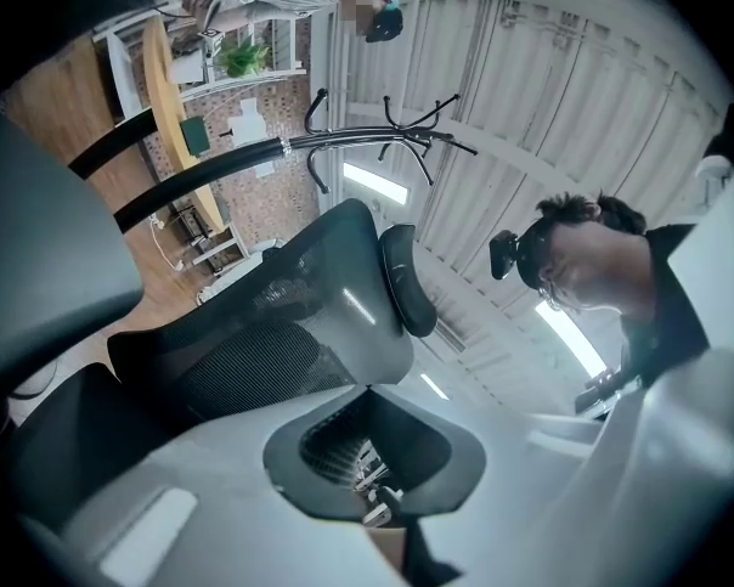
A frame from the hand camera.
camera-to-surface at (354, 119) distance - 197.1 centimeters.
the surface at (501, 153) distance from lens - 108.0 centimeters.
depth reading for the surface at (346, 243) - 34.5 centimeters.
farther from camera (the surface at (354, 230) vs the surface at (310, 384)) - The surface at (354, 230).
